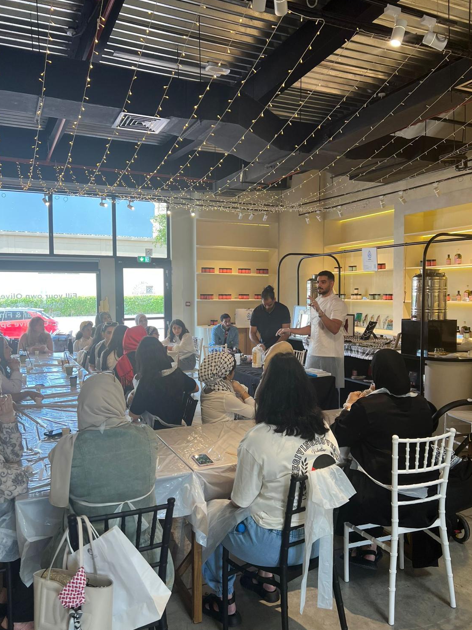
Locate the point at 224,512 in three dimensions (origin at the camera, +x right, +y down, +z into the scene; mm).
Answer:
(-57, 937, 2299)

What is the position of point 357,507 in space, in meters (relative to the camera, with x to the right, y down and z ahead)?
(0.64, 1.02, 2.55)

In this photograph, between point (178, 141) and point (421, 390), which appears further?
point (178, 141)

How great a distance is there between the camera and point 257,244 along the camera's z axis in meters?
10.8

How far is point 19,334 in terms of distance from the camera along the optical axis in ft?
30.5

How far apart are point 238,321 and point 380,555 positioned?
25.0ft

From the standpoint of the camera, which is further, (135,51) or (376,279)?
(376,279)

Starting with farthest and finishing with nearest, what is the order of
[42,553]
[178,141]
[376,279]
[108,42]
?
[376,279] → [178,141] → [108,42] → [42,553]

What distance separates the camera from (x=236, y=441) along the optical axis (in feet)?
9.29

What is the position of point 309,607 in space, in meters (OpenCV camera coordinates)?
(0.39, 1.53, 2.53)

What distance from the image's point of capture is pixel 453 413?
4644 mm

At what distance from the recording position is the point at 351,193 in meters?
8.71

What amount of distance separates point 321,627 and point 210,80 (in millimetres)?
4765

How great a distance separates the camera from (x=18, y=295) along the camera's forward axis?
926cm

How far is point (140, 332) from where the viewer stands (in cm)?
545

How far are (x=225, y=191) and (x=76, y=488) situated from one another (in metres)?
8.26

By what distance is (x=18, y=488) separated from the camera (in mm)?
2093

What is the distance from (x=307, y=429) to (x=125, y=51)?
3986mm

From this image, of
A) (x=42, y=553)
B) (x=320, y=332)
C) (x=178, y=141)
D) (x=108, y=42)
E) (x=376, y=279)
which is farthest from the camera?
(x=376, y=279)

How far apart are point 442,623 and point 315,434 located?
122 cm

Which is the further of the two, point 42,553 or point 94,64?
point 94,64

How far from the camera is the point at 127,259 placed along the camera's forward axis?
9.92m

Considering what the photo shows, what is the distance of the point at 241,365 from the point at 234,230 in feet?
16.9
